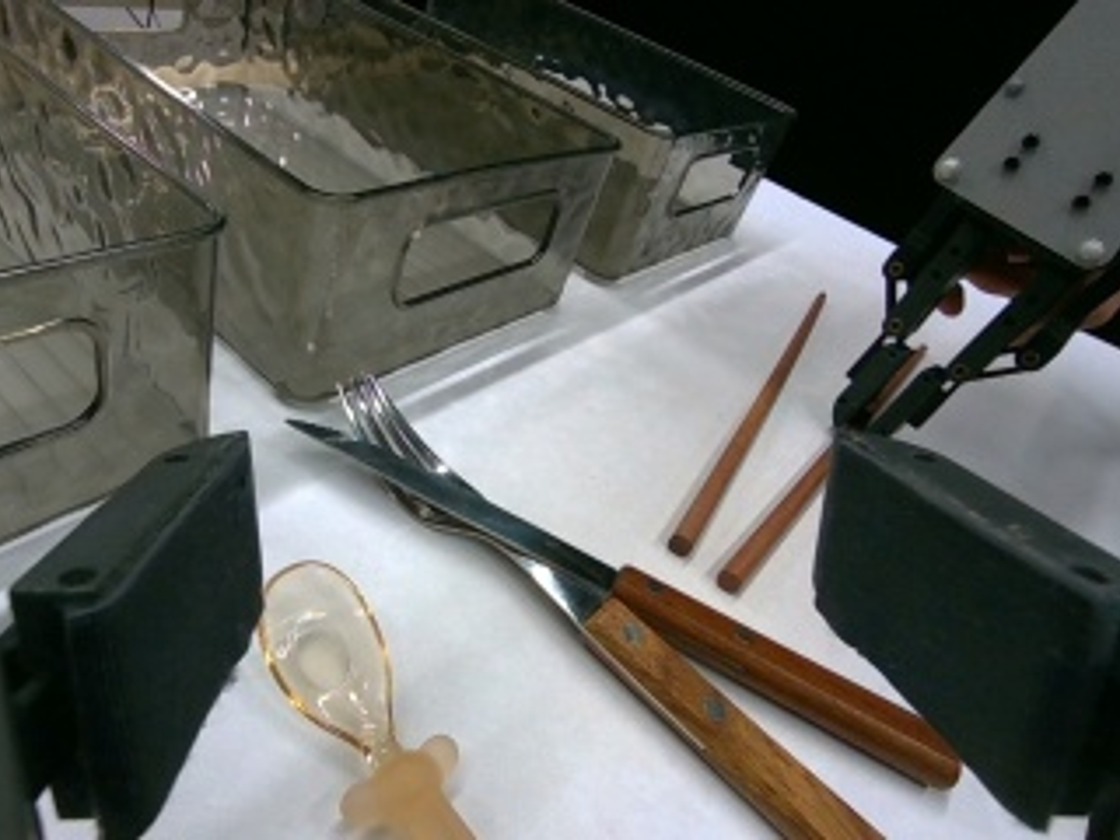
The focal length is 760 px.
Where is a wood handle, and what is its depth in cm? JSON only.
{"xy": [764, 775], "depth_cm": 17.8}
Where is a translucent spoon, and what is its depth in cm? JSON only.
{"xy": [323, 638], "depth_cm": 19.0}
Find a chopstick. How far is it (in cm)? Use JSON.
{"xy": [729, 463], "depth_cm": 27.8}
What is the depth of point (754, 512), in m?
0.269
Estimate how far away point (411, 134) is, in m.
0.373
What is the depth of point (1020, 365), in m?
0.291
